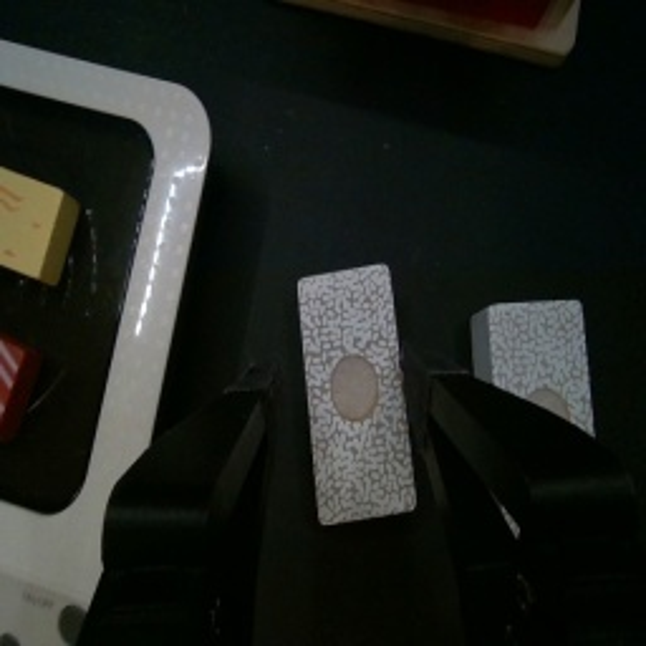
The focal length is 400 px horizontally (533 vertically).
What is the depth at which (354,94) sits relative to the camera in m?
0.186

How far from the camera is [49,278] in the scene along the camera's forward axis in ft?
0.473

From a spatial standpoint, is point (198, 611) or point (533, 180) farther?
point (533, 180)

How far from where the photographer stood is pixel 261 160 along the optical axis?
0.185 m

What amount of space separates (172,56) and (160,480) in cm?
17.4

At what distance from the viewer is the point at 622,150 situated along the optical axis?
0.581 feet

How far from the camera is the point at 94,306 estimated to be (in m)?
0.151

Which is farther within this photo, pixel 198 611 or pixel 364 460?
pixel 364 460

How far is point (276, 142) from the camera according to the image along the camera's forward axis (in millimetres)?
186

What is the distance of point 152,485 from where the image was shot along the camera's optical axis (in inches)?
2.96

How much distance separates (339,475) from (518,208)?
11.8 cm

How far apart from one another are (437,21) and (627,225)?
0.355 ft

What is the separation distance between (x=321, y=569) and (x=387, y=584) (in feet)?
0.090

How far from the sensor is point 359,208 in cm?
18.0

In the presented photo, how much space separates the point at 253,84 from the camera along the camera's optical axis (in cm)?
19.0

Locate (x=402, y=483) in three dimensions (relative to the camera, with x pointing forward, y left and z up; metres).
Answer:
(0.149, -0.030, -0.045)

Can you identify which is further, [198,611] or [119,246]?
[119,246]

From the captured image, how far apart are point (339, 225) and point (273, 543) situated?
108 millimetres

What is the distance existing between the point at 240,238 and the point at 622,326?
0.169 meters

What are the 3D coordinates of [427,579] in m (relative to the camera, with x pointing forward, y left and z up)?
(0.162, -0.043, -0.079)

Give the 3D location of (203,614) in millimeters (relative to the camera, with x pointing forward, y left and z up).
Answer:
(67, 20, -37)
